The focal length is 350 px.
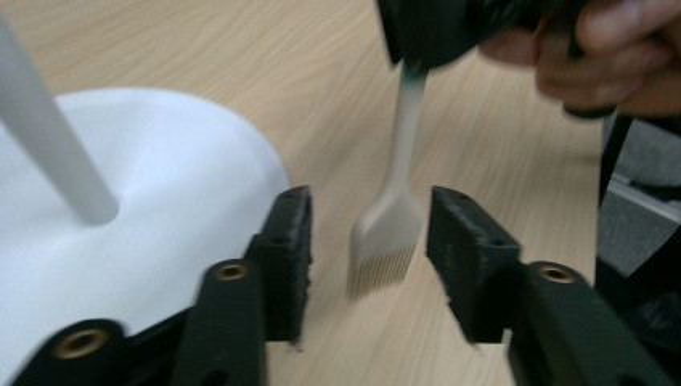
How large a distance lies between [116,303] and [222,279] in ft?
0.433

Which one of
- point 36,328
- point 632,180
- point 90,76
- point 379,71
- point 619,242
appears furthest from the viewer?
point 632,180

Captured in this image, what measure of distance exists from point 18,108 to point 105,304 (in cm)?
9.1

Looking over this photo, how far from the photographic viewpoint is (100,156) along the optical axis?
0.211 meters

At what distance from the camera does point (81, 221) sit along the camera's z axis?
0.185 meters

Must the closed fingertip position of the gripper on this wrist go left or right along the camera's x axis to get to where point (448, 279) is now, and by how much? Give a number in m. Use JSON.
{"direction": "right", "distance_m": 0.018}

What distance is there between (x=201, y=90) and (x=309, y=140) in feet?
0.321

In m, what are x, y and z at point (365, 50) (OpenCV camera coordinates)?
(0.024, -0.139, 0.339)

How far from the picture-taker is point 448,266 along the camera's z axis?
0.294 ft

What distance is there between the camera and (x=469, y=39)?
9.8 centimetres

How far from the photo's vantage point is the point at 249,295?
2.47 inches

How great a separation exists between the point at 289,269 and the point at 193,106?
211 mm

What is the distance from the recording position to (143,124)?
231 mm

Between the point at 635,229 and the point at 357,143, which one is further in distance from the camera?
the point at 635,229

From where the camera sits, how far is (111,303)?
0.163m

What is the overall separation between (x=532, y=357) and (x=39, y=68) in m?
0.354

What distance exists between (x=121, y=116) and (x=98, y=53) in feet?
0.313

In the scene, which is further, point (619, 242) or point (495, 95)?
point (619, 242)

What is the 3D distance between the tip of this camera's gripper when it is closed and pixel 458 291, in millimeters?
38

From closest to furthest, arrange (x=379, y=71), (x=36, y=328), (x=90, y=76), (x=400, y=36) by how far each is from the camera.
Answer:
(x=400, y=36), (x=36, y=328), (x=90, y=76), (x=379, y=71)

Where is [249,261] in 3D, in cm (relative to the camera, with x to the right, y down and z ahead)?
(-1.9, 1.4, 7.3)

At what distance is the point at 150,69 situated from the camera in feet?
0.919

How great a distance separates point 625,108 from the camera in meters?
0.188

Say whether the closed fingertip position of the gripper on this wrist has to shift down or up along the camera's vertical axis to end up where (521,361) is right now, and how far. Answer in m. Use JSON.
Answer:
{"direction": "down", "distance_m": 0.027}

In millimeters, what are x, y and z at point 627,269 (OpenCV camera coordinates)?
(844, 224, 1019)

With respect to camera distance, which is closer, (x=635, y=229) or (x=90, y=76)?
(x=90, y=76)

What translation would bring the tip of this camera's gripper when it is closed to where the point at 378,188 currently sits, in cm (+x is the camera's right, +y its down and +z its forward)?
(1.6, -1.0, 12.6)
